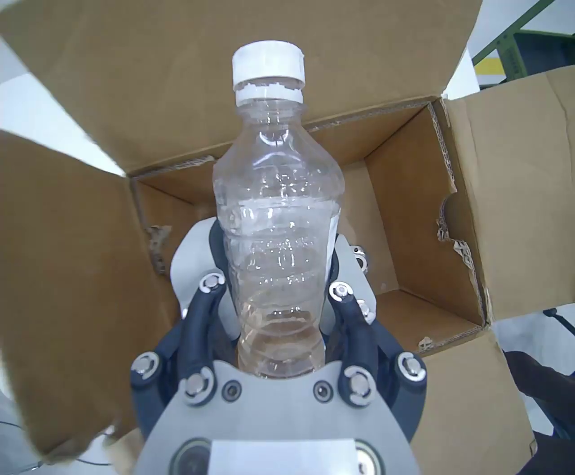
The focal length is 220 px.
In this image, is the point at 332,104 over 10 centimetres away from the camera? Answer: yes
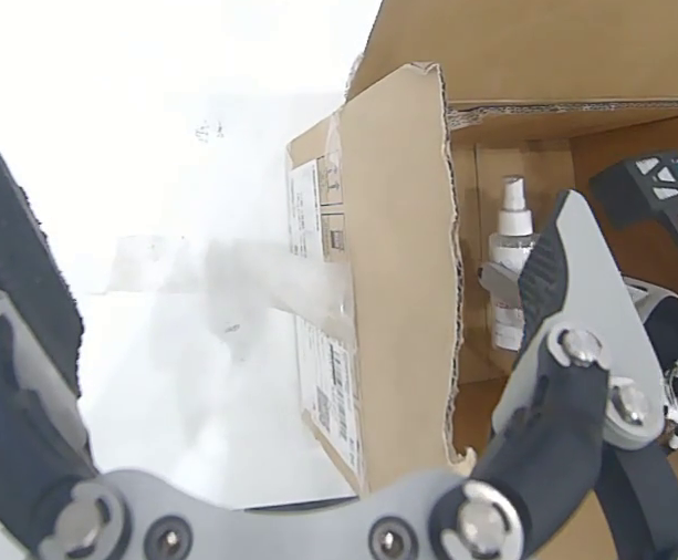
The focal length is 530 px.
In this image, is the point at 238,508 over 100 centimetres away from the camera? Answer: no
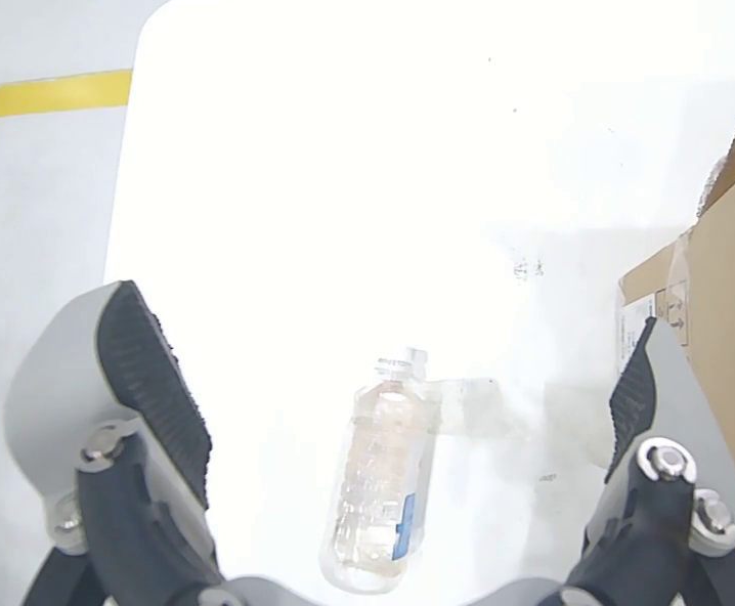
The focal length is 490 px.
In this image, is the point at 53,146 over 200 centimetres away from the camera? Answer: no
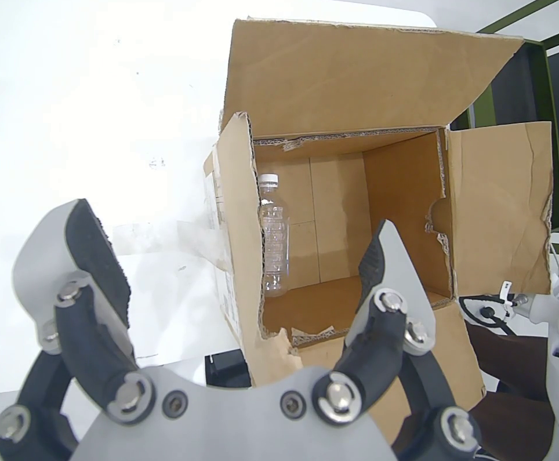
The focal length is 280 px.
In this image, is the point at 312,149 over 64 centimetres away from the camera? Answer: no
